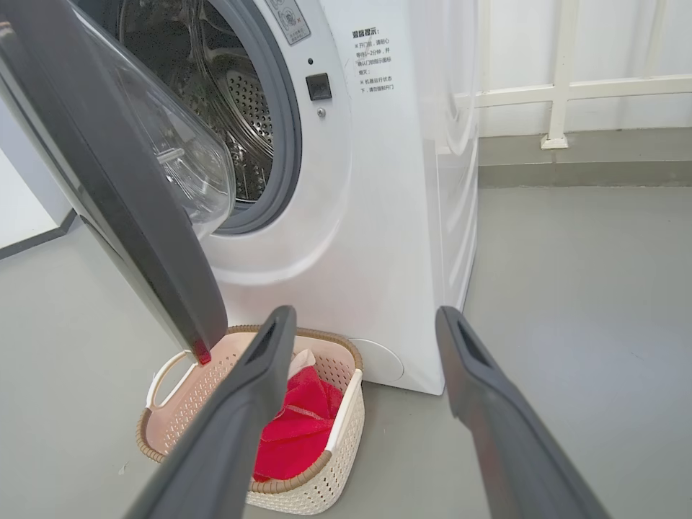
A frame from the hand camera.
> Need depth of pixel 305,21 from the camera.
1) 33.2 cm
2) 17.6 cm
1
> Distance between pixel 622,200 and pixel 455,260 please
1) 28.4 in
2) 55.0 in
1
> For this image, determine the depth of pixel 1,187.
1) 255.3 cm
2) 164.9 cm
2
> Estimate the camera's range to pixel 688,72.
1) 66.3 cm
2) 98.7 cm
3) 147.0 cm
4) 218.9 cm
2
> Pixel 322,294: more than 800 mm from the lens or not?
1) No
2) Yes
1
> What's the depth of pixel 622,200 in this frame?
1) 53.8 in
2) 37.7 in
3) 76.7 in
2
